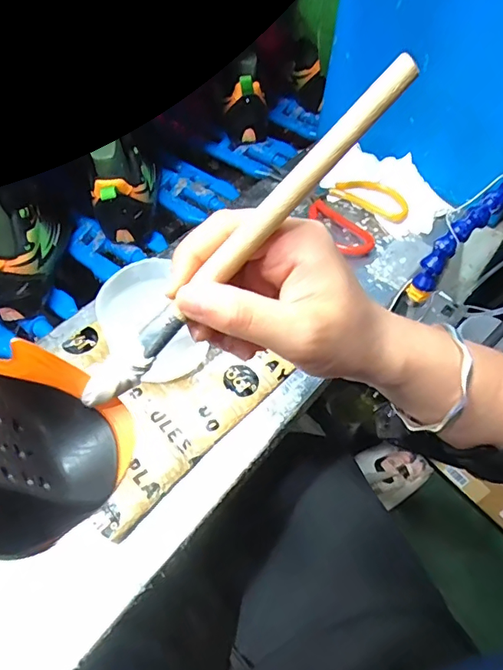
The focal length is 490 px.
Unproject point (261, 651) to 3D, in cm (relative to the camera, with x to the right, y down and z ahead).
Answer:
(0.9, 28.8, 44.2)

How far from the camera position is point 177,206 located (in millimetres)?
667

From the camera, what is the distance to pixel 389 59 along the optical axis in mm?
583

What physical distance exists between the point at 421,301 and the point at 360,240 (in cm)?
10.8

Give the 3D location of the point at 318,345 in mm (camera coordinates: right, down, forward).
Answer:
(27, 4, 197)

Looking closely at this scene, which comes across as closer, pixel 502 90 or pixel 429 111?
pixel 502 90

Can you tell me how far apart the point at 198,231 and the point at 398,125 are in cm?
53.0

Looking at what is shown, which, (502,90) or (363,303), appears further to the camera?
(502,90)

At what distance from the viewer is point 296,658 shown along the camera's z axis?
415mm

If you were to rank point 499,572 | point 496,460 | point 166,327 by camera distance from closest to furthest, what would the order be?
point 166,327, point 496,460, point 499,572

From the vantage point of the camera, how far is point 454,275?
73.1 cm

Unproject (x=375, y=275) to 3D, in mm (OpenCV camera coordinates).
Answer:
(142, -68, 559)

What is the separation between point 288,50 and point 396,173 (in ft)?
1.03

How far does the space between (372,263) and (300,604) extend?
1.209ft

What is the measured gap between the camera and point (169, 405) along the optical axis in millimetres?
430

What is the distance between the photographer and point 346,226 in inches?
23.66

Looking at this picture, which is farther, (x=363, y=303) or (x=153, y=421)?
(x=153, y=421)

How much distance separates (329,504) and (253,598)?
0.12m

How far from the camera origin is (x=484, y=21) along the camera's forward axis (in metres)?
0.51

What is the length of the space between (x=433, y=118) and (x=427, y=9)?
12.5 centimetres

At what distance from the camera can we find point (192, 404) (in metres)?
0.43

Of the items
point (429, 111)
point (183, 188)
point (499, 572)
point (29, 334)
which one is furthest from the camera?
point (499, 572)

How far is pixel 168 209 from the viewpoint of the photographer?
0.66m
